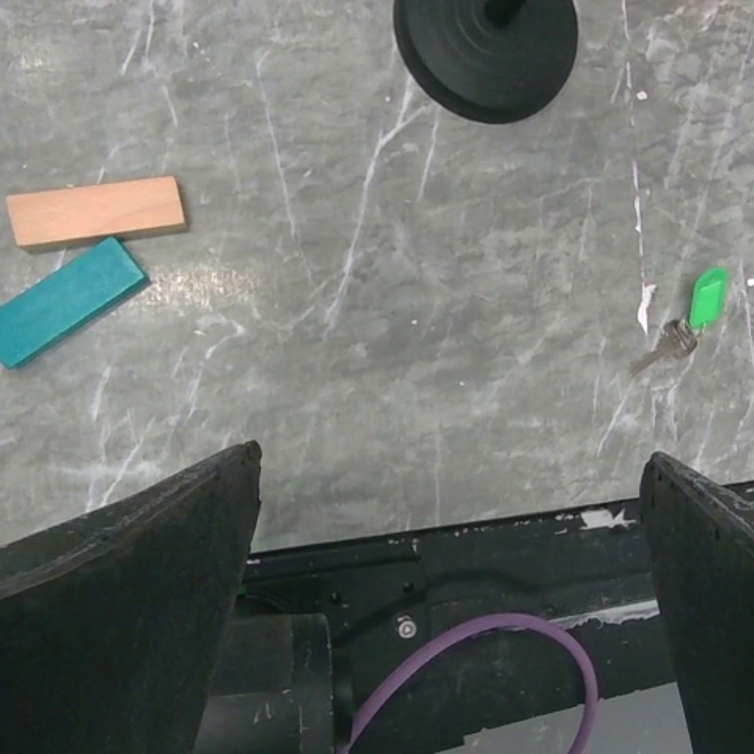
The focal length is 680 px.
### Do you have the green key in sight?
yep

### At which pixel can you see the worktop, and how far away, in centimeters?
(440, 281), 39.1 centimetres

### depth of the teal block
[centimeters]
32.2 centimetres.

